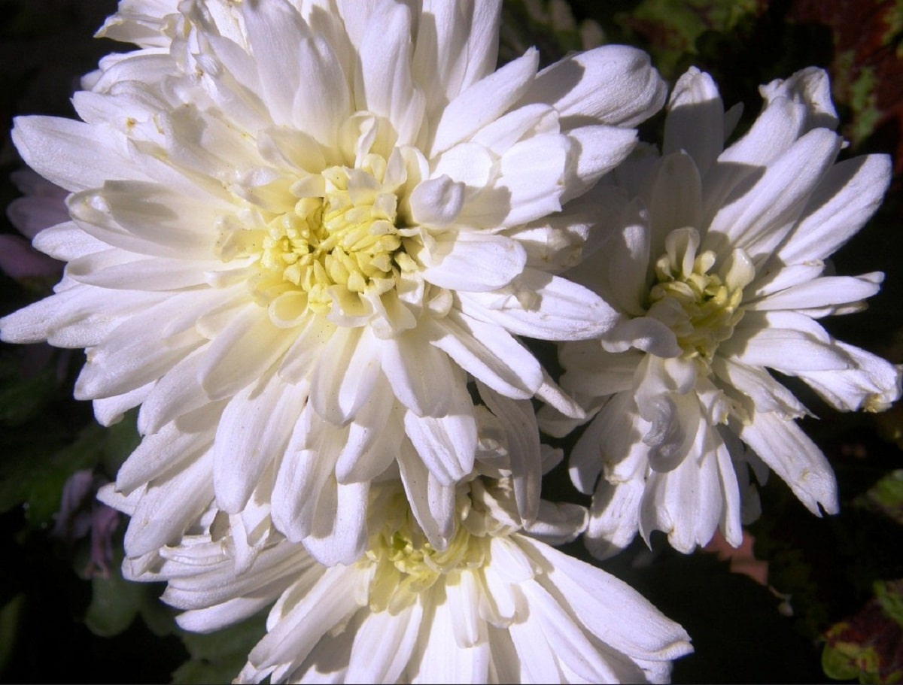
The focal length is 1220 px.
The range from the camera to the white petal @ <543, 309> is 5 inches.
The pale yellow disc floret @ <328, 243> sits 6 inches from the camera.
